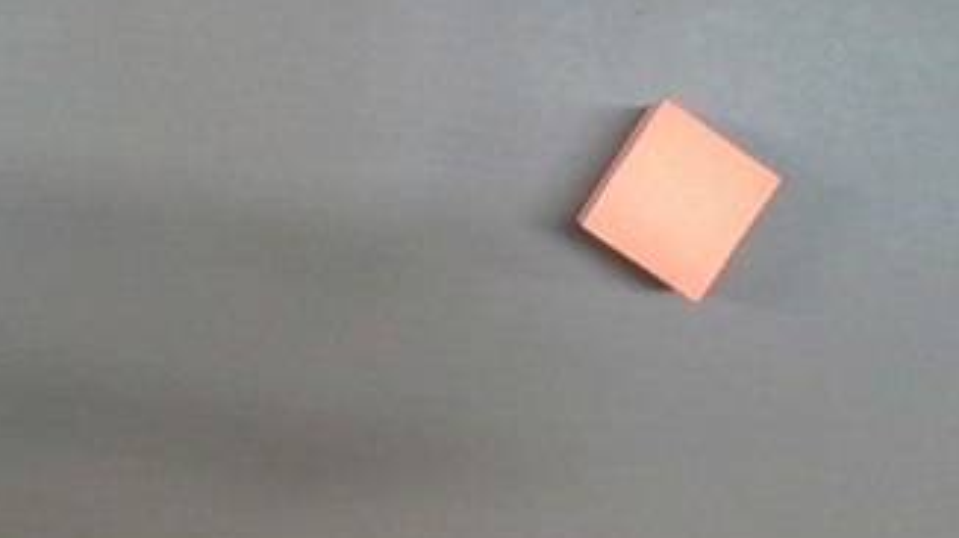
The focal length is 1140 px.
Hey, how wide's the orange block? Roughly 6.1 cm.
